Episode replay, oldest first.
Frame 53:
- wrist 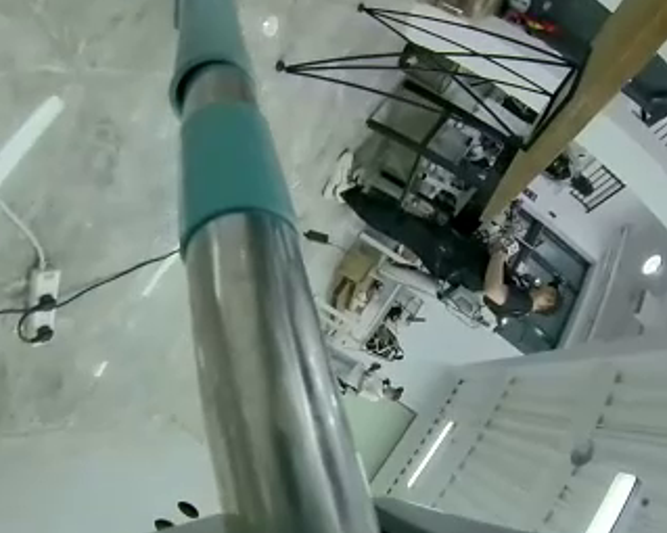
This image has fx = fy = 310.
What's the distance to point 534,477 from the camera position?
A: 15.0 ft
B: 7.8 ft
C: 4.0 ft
B
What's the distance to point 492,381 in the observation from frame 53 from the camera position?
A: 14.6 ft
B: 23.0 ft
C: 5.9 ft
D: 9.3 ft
A
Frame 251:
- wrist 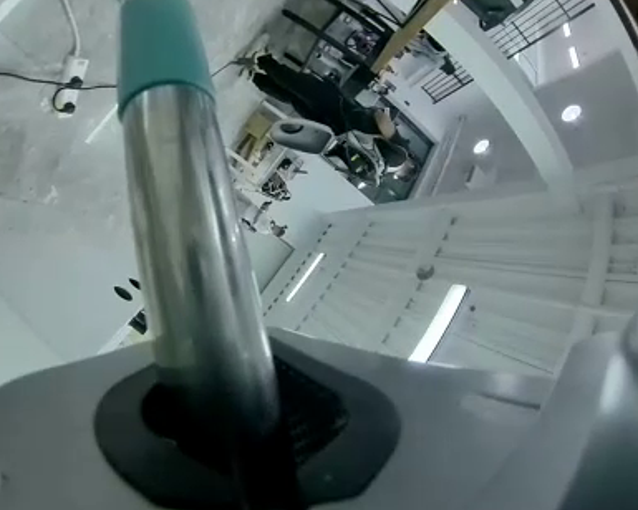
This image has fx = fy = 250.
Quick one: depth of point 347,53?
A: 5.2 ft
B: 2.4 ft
A
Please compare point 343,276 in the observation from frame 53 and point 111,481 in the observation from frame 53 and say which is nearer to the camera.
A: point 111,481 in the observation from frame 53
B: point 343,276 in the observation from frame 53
A
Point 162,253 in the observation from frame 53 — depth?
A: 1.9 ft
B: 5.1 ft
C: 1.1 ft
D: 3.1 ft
D
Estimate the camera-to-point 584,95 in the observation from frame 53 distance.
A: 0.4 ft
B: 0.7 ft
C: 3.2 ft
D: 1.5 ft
D
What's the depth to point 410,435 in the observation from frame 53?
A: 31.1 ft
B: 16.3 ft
B
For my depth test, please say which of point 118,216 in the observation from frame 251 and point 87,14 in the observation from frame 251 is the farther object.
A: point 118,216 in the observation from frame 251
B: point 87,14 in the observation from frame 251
A
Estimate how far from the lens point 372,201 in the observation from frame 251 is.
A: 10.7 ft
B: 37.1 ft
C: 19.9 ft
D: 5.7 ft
C
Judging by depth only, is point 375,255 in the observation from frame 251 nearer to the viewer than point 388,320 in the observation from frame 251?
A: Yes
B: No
B
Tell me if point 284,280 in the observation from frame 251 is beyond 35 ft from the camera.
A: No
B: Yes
A
